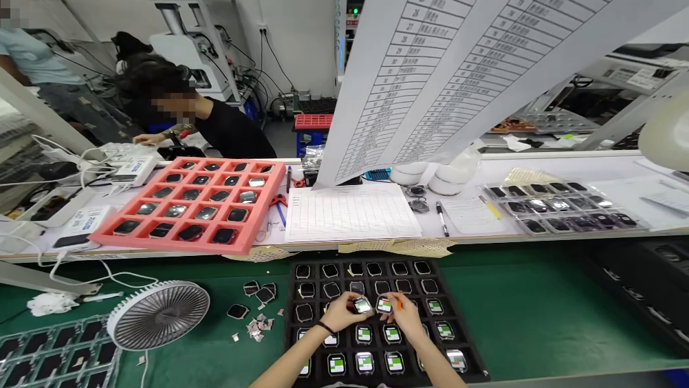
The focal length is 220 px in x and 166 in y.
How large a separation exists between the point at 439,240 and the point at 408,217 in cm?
9.6

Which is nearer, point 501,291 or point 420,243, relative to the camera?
point 420,243

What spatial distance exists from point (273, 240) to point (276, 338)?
1.129 ft

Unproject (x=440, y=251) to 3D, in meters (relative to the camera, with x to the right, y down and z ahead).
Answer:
(0.238, 0.191, 0.536)

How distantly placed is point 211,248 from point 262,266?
32.1cm

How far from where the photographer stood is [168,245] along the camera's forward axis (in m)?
0.405

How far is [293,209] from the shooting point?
1.741 ft

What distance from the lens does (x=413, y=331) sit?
37.8 centimetres

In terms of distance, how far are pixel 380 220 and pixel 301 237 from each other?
187 millimetres

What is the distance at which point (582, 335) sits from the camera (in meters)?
0.536

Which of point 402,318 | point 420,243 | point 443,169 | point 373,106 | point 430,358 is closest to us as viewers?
point 373,106

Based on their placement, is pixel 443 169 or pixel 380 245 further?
pixel 443 169

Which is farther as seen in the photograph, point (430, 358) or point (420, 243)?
point (420, 243)

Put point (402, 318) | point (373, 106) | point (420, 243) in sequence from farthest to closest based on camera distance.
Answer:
1. point (420, 243)
2. point (402, 318)
3. point (373, 106)

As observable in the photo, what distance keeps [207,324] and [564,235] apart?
0.911 meters

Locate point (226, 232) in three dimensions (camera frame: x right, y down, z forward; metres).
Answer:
(-0.244, 0.107, 0.432)

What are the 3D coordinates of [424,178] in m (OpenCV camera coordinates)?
(0.221, -0.051, 0.631)

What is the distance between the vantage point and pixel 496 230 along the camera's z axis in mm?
500

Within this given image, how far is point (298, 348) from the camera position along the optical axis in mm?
330

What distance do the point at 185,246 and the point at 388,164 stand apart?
0.431 metres

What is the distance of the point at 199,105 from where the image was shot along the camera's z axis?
102.7 cm

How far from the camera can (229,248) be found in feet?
1.306

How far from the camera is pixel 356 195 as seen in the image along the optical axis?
0.578 meters
